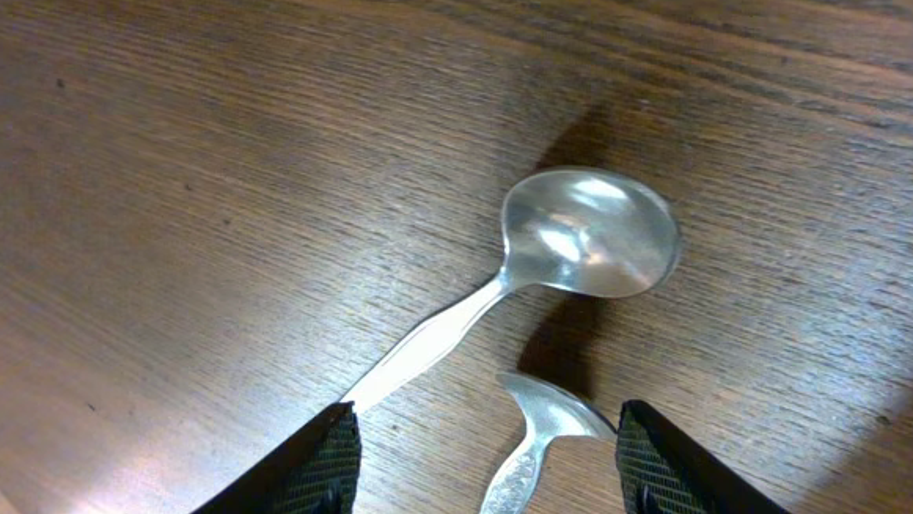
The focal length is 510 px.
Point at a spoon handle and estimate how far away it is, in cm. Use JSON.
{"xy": [436, 335], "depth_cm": 12.4}
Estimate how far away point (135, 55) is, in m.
0.11
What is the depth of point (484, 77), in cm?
8.7
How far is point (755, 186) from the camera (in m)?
0.08
